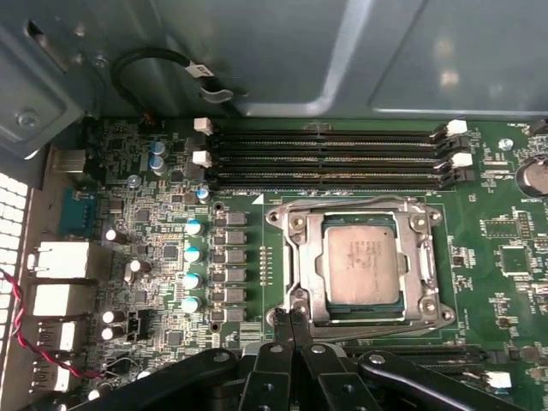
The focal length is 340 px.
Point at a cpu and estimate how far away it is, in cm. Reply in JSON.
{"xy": [361, 266], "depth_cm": 18.5}
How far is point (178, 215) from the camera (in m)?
0.197
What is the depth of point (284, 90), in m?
0.194
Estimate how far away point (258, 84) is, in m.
0.188
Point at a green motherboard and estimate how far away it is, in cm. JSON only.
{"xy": [505, 215], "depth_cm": 20.3}
